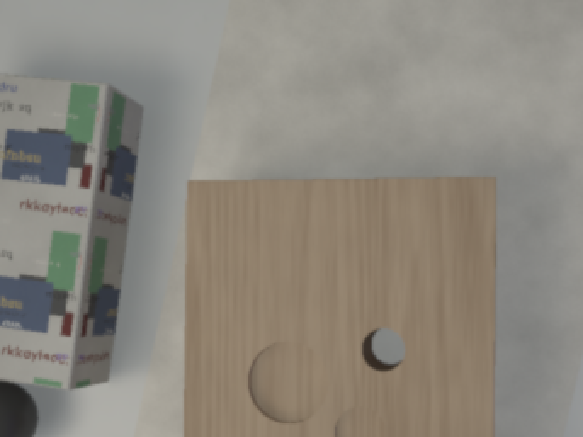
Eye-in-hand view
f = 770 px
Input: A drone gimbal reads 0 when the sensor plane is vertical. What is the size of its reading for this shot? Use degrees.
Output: 77
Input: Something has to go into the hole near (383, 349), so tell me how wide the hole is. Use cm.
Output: 2.0
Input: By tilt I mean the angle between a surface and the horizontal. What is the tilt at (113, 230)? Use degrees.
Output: 90
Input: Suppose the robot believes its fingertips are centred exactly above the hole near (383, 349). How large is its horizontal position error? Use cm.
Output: 1.7
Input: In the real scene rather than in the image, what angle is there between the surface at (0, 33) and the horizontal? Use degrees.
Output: 0
